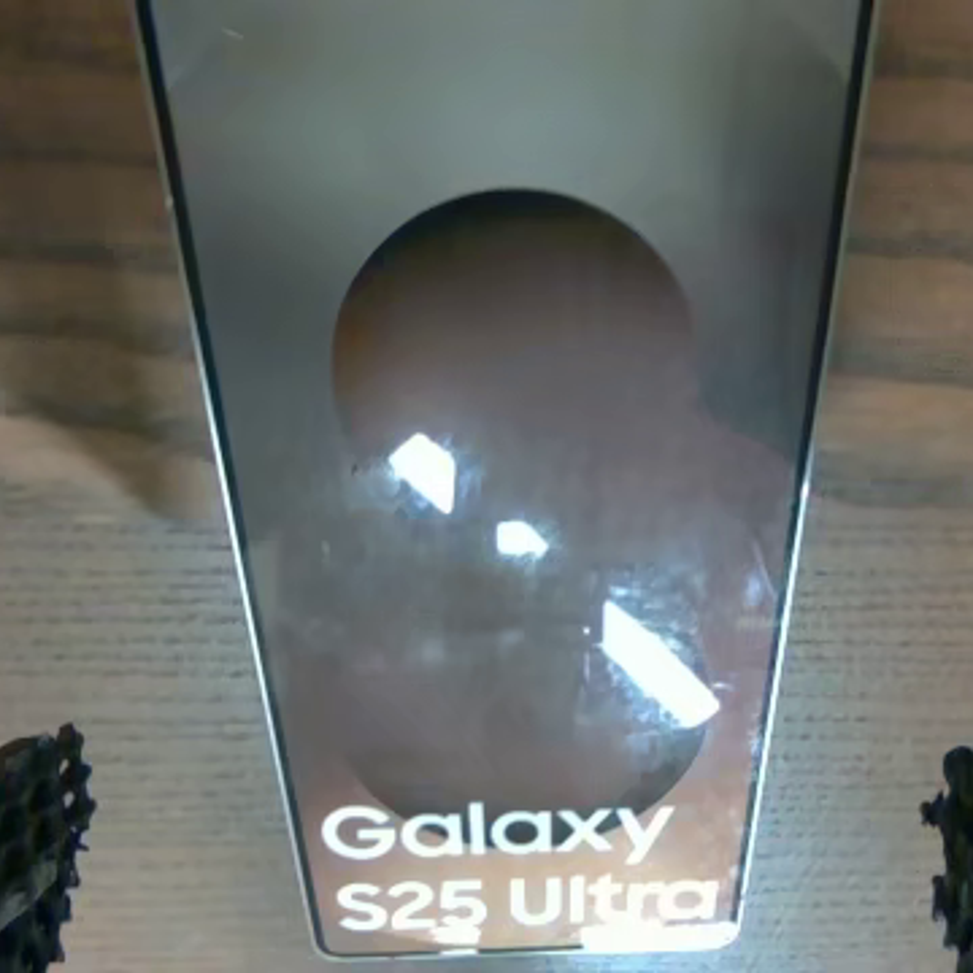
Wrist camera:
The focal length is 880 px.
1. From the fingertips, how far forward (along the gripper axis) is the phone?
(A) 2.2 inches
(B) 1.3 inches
B
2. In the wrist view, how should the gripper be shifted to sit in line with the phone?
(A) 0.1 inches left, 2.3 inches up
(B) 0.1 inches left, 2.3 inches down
A
